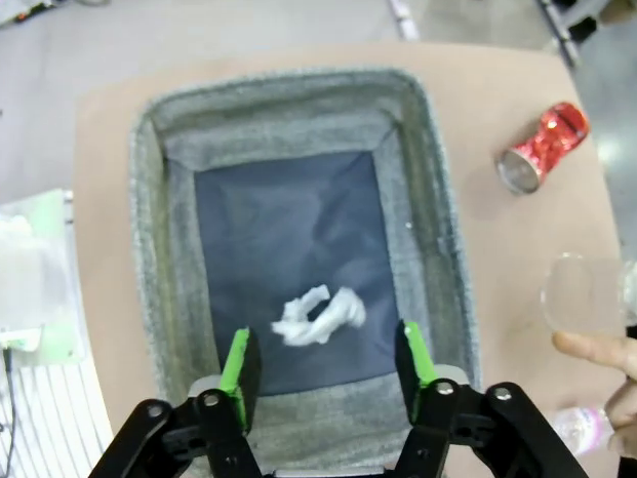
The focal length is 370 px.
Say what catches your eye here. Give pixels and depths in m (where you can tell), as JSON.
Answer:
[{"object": "ball", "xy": [319, 315], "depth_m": 0.312}, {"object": "clear cup", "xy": [581, 291]}, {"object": "red can", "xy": [545, 149], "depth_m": 0.316}]

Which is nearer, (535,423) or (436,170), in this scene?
(535,423)

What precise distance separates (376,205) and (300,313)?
11.6cm

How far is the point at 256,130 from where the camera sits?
0.317 m

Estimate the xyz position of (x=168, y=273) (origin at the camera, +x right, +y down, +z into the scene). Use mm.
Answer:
(-122, 27, 288)

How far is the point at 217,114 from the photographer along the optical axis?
0.290 meters

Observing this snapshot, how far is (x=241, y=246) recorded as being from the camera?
12.41 inches

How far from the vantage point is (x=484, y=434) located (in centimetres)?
9.0

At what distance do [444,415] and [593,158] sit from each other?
453 mm

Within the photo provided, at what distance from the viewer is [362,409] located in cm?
29.9

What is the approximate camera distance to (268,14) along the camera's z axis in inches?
50.86

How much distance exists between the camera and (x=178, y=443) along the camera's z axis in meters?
0.092

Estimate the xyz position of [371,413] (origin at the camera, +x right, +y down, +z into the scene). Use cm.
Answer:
(4.6, 15.0, 29.6)

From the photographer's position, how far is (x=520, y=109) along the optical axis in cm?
37.2

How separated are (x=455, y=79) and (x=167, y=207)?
32.2cm

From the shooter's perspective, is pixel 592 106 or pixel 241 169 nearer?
pixel 241 169

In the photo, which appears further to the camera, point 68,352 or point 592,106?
point 592,106

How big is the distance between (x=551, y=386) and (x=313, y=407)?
26.3 cm
